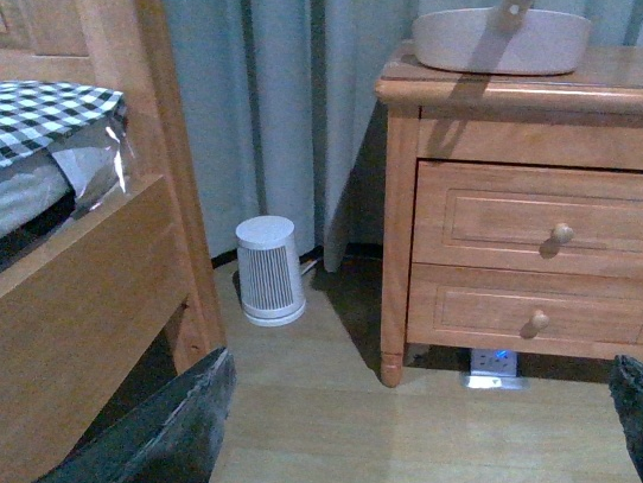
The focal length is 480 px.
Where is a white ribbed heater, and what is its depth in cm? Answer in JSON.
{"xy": [268, 271], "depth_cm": 88.3}
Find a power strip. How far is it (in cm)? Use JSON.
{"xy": [495, 367], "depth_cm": 81.5}
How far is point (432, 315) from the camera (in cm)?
71.6
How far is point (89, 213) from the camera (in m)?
0.436
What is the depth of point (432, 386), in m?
0.807
